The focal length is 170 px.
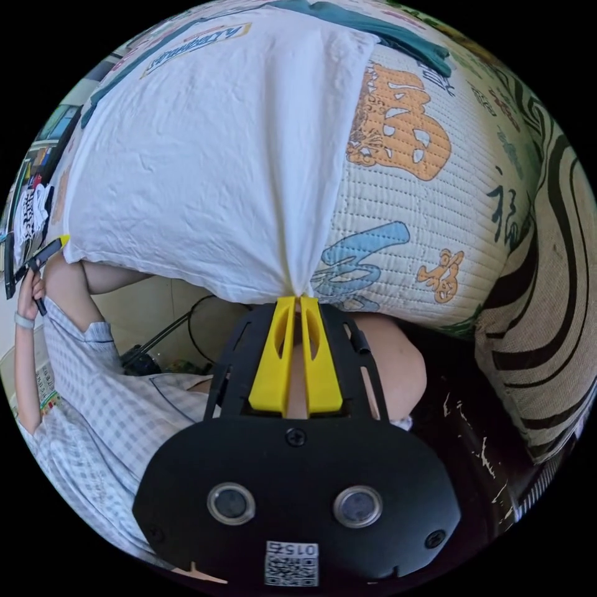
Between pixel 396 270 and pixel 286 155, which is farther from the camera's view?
pixel 396 270

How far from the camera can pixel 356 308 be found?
0.185 m

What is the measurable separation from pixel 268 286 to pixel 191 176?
0.138m

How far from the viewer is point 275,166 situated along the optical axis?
0.393ft

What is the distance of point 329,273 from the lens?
15.8 cm

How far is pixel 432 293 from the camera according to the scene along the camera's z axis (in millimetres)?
153

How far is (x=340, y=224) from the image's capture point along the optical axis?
136 mm

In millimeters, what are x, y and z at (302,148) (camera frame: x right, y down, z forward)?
(6, -130, 112)

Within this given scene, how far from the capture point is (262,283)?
0.559 ft

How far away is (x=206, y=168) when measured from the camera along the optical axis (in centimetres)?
12.3

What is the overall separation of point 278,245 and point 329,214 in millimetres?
51

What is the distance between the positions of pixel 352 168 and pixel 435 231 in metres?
0.098

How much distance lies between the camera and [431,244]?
133 mm

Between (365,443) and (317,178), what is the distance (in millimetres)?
169

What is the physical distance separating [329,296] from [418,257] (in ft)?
0.320

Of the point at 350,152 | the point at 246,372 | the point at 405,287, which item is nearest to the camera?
the point at 246,372

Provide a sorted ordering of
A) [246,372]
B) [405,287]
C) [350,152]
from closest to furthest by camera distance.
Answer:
[246,372]
[350,152]
[405,287]

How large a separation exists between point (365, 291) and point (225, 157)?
0.187 m

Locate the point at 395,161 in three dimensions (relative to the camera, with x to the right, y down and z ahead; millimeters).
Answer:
(90, -129, 111)

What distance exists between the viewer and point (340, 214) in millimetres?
133

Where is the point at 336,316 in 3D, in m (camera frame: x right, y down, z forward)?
(0.023, 0.007, 0.100)

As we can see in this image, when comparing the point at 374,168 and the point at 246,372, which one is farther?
the point at 374,168

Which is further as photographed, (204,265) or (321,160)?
(204,265)
